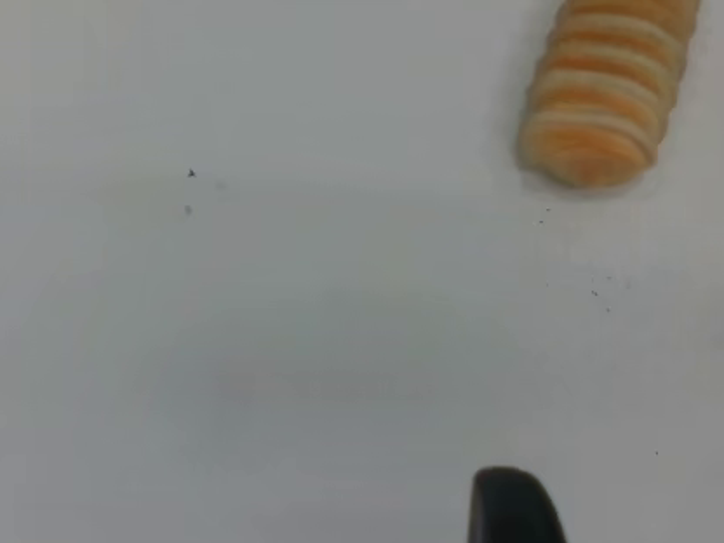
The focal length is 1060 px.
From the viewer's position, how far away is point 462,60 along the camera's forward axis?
0.552 metres

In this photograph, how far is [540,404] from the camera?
1.515 ft

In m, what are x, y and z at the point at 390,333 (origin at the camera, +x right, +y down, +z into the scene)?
(0.013, 0.028, 0.476)

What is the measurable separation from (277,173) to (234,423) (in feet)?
0.427

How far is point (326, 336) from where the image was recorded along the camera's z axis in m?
0.473

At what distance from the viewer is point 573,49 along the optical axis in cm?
51.6

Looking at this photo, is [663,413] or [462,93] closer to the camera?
[663,413]

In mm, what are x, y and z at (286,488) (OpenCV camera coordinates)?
(-31, 90, 439)

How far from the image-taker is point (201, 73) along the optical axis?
1.775ft

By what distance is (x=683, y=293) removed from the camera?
492 millimetres

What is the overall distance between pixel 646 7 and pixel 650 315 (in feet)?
0.495

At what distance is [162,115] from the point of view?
52.8 centimetres

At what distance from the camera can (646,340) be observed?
1.571 ft

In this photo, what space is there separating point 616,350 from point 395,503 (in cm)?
12.1

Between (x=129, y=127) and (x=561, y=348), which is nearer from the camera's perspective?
(x=561, y=348)

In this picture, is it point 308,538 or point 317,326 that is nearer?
point 308,538

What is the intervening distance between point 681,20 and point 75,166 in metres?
0.300
